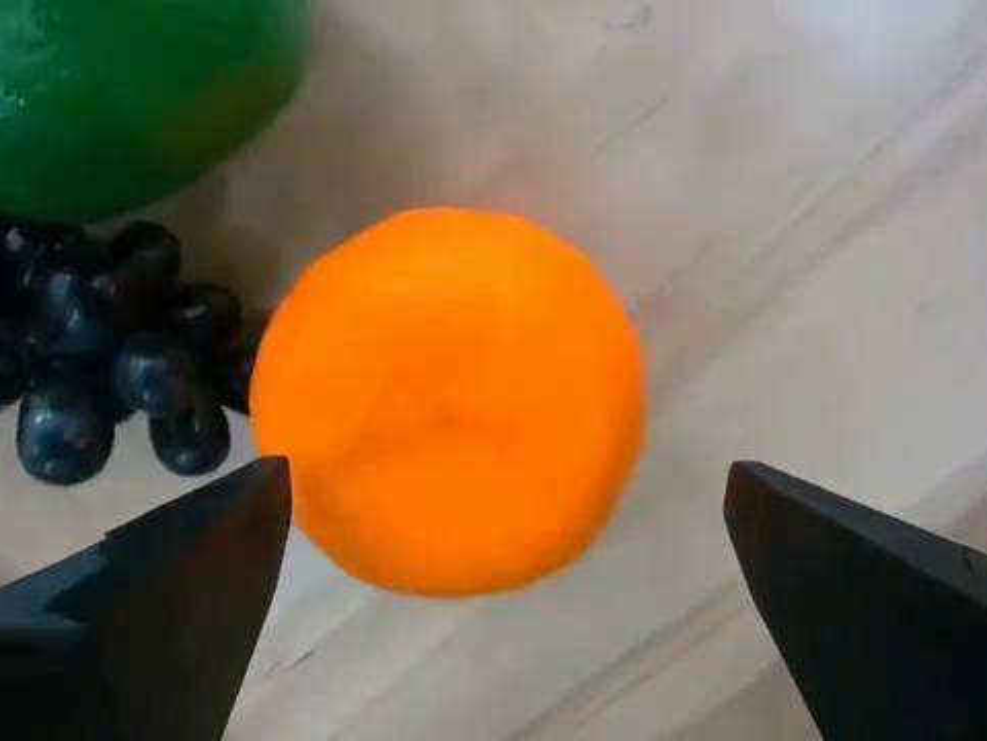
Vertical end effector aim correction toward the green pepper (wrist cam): up
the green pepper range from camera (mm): 101
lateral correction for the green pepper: left
